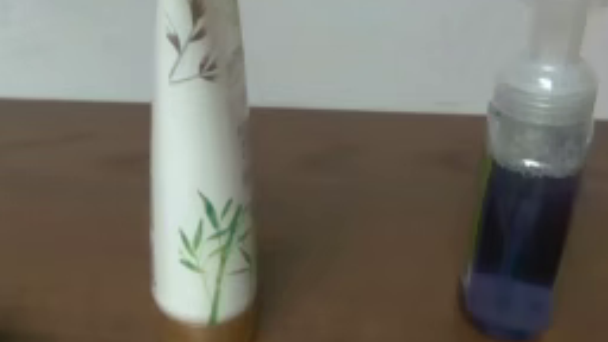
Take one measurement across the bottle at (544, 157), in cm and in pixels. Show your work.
Actual size ≈ 4.0 cm
Endpoints: (488, 146), (583, 165)
Apparent size = √((583 - 488)² + (165 - 146)²) = 97 px
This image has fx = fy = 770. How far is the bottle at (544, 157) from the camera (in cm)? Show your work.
Depth = focal length · actual size / apparent size = 770 · 4.0 / 97 = 31.8 cm
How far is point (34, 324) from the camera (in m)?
0.393
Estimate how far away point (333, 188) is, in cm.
50.9
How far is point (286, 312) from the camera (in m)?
0.397
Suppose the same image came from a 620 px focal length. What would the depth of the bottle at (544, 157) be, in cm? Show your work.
Depth = focal length · actual size / apparent size = 620 · 4.0 / 97 = 25.6 cm
